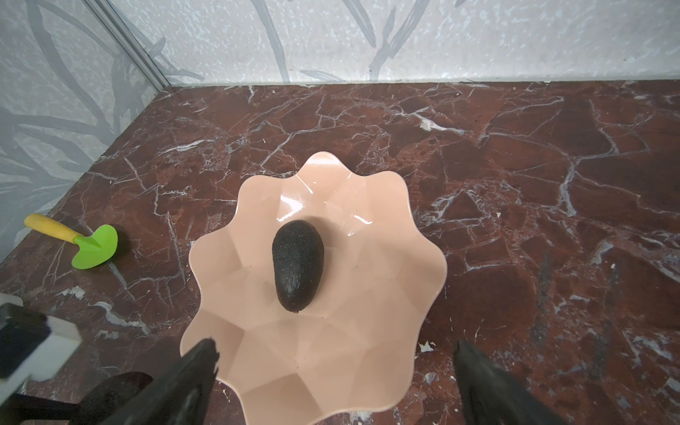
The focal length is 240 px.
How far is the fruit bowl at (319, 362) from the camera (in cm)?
23.5
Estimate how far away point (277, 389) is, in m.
0.20
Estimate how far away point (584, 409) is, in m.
0.19
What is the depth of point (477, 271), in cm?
25.4
